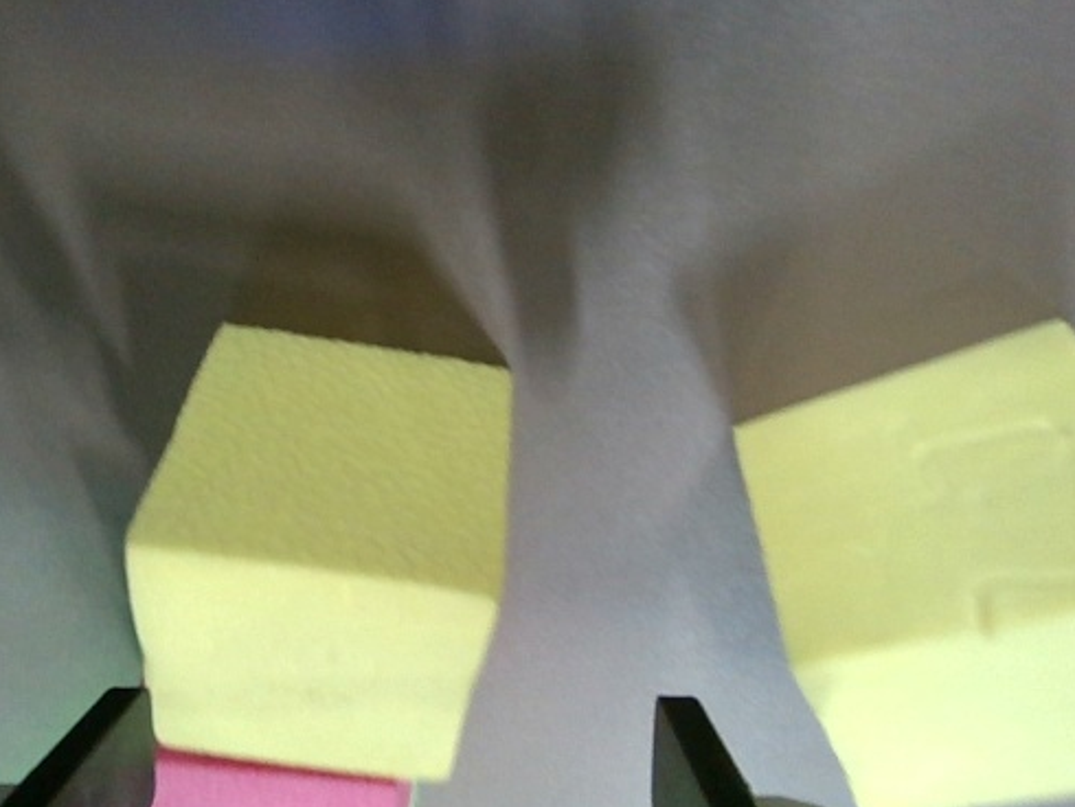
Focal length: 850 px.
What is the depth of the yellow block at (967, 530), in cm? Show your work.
Actual size ≈ 8.0 cm
Edge pixels: (926, 364), (1033, 798)
Size in pixels = √((1033 − 926)² + (798 − 364)²) = 447 px
Distance from the camera = focal length × actual size ÷ size in pixels = 850 × 8.0 ÷ 447 = 15.2 cm
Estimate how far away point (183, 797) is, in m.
0.18
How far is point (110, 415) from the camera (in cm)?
18.7
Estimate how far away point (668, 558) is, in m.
0.20
